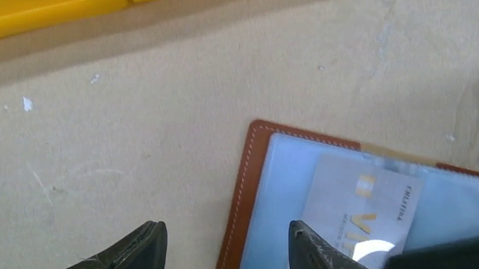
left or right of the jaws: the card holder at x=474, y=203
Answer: right
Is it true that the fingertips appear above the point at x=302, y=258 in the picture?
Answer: yes
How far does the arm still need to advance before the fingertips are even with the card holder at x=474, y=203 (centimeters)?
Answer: 3.5 centimeters
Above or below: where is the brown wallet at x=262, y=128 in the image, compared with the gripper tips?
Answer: above
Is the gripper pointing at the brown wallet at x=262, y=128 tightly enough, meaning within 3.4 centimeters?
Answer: yes
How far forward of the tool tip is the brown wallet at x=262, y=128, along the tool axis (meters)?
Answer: 0.062 meters
